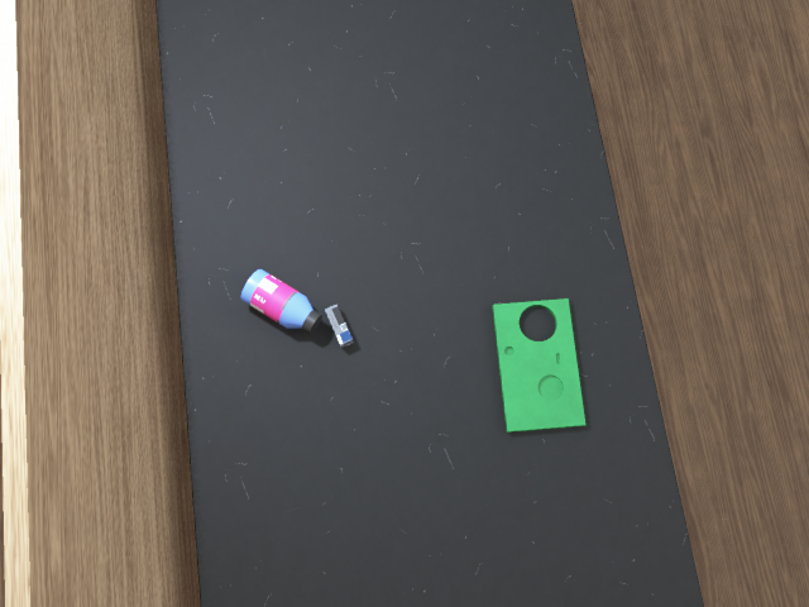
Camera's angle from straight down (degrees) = 15
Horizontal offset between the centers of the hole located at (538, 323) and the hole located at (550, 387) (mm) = 89
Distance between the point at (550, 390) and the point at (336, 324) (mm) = 298
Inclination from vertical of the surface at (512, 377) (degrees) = 90
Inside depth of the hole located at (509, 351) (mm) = 4
